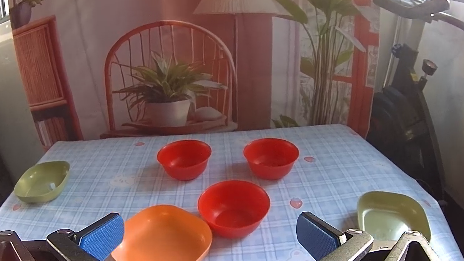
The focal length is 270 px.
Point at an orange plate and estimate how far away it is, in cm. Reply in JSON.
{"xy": [165, 241], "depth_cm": 42.4}
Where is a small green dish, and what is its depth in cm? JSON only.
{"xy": [43, 181], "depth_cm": 59.2}
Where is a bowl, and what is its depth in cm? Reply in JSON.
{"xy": [271, 157], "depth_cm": 60.2}
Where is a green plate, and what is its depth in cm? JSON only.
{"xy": [386, 215], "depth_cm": 41.3}
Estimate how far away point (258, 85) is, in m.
0.822
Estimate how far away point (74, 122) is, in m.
0.852
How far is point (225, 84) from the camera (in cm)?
81.6
